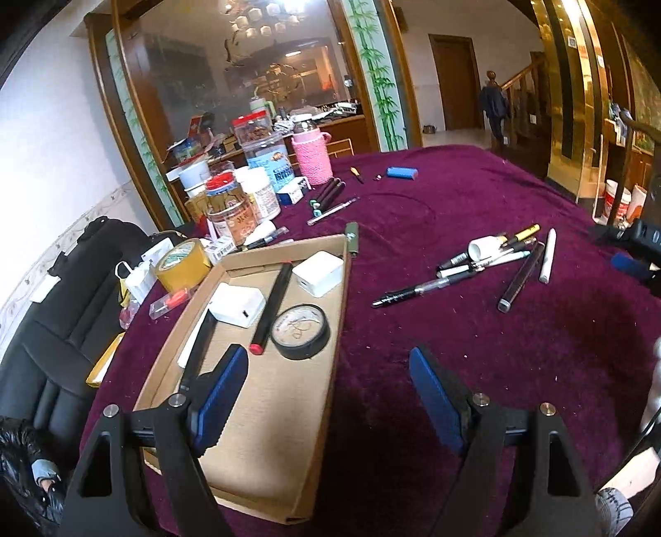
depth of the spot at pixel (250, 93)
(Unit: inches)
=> 44.6 in
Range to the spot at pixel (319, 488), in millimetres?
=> 144 mm
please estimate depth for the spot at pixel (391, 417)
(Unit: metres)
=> 0.179 m
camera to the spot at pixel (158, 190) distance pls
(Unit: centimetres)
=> 139.7 cm
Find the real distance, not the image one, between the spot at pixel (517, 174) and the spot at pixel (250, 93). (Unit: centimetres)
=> 139.8 cm
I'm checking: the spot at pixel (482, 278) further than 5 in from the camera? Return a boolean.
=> true
